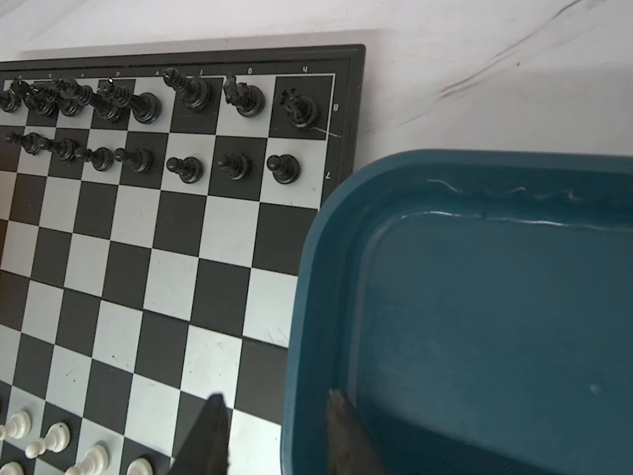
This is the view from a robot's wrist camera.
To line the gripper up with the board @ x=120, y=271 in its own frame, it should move 98 millimeters to the left and 75 millimeters down.
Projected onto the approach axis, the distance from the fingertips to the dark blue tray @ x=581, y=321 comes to 72 millimeters.
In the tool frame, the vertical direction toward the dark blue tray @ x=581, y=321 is down.
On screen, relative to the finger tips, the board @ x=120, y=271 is higher.
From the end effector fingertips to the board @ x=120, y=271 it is 195 millimeters.
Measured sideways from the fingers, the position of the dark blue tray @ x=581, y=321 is 141 millimeters to the right.
